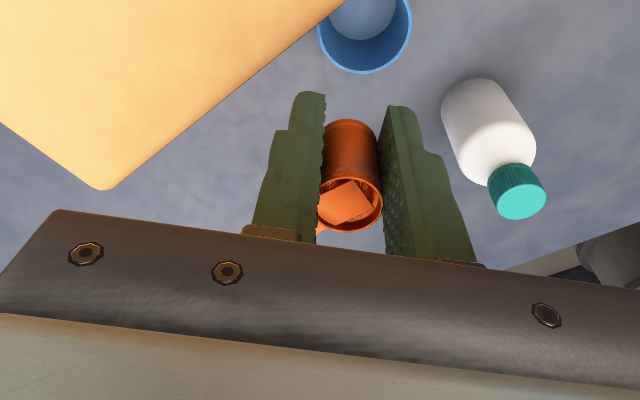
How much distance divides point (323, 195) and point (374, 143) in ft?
0.114

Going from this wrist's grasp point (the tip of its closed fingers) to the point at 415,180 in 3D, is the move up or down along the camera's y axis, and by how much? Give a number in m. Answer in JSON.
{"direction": "down", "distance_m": 0.023}

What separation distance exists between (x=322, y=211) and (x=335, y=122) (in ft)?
0.117

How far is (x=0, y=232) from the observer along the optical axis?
489mm

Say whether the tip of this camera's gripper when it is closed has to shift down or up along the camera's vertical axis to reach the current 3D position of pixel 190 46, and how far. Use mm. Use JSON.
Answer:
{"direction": "up", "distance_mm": 21}

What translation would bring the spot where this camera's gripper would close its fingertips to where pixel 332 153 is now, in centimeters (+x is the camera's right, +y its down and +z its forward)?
(-0.8, 1.3, -1.6)

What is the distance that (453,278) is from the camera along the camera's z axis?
6.7 cm

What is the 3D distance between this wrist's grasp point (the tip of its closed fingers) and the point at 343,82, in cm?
21.0

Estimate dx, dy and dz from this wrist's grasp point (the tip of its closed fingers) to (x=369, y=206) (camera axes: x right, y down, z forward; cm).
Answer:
(0.4, 3.1, -1.9)

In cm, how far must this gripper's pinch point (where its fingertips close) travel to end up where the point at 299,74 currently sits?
21.1

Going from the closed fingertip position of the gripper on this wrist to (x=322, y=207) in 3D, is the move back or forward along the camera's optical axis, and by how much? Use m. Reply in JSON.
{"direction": "back", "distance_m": 0.018}

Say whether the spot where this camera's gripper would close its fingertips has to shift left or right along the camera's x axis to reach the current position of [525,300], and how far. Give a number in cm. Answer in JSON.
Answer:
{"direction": "right", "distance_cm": 2.2}

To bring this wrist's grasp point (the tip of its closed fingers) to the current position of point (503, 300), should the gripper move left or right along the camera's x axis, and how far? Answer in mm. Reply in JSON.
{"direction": "right", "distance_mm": 18}

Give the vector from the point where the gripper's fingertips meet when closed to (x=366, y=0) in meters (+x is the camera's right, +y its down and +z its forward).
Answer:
(0.022, -0.117, 0.146)

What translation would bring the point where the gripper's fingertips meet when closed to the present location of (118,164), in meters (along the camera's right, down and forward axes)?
(-0.093, 0.014, 0.014)

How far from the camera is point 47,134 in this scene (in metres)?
0.155

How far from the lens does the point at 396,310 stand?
0.198 ft

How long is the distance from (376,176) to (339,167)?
0.044ft

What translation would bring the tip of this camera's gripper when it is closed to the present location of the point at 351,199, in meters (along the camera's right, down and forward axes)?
(-0.002, 0.028, -0.021)

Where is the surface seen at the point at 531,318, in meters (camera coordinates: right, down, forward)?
(0.033, 0.019, 0.063)
